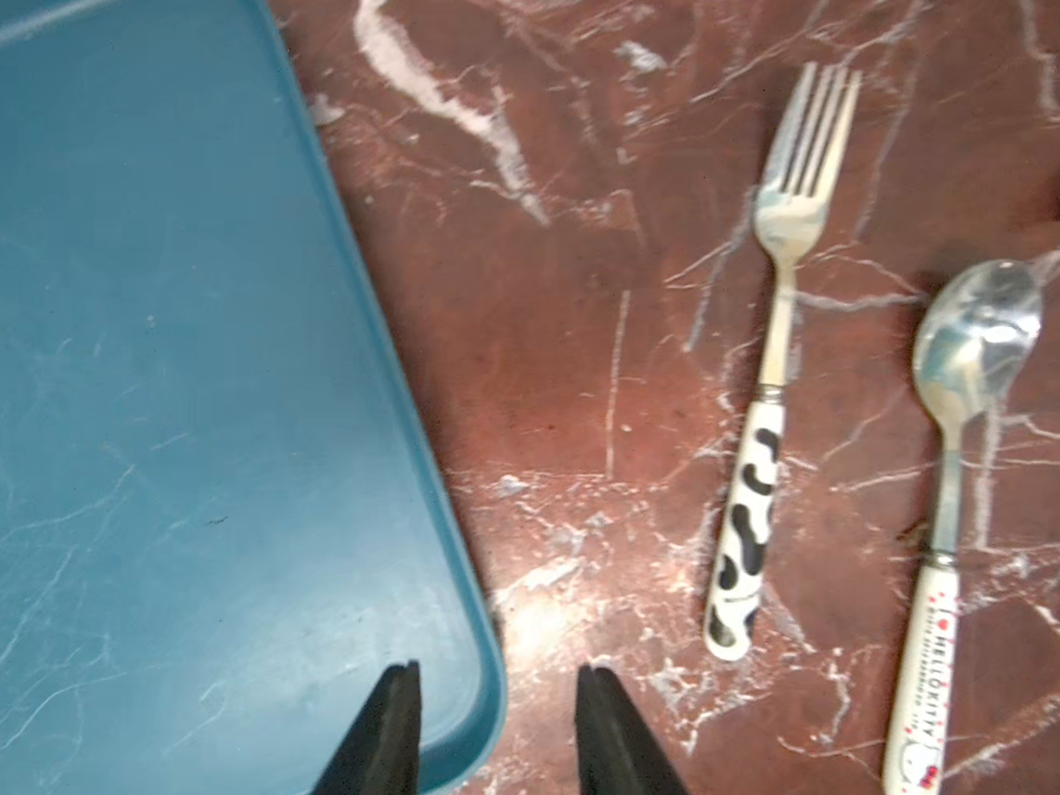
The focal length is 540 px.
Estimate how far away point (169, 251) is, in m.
0.173
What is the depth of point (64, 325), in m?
0.173
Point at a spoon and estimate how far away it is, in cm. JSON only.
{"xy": [976, 338], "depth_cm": 17.0}
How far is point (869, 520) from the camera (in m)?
0.191
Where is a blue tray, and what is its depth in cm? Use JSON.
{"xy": [97, 536], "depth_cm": 17.7}
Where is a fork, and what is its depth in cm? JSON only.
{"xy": [804, 161], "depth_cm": 17.9}
